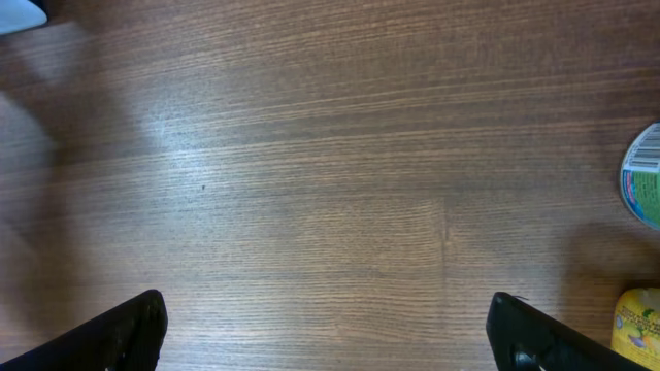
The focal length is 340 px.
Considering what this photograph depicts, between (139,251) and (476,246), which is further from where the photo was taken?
(139,251)

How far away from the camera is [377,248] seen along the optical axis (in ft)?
0.758

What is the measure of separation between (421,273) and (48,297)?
308mm

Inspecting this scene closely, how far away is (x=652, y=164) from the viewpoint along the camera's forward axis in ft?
0.581

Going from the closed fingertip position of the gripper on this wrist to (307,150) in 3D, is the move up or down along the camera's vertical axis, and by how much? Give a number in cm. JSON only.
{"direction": "up", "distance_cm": 5.8}

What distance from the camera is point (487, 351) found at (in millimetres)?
228

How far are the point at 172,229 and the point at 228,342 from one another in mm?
98

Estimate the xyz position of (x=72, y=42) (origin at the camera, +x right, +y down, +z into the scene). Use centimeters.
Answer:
(-19.1, -10.7, 24.9)

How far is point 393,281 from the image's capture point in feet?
0.762

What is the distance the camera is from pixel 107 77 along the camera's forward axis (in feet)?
0.814

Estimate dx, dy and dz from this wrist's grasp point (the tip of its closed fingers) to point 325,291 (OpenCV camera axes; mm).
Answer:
(-1, 42, 147)

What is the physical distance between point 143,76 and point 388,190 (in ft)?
0.639

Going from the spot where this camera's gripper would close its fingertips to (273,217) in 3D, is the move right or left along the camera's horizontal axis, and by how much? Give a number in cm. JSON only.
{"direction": "left", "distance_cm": 3.8}

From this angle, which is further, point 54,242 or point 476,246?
point 54,242

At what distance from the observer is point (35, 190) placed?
271 millimetres

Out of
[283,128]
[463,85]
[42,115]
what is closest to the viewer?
[463,85]

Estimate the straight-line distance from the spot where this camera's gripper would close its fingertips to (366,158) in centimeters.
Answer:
14.3

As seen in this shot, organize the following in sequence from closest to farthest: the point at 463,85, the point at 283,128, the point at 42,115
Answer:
the point at 463,85
the point at 283,128
the point at 42,115

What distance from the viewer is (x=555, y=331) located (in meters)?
0.069

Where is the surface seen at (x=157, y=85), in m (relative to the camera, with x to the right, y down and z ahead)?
(-0.124, -0.073, 0.243)

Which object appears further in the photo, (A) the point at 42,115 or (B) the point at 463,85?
(A) the point at 42,115

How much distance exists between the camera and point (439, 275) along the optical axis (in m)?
0.227

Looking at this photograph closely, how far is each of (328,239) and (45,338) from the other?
0.880 feet

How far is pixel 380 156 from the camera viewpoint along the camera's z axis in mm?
223

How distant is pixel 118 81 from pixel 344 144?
0.579 ft

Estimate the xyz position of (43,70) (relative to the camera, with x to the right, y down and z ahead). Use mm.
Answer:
(-219, -88, 256)

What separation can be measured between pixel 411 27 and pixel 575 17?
0.094 m
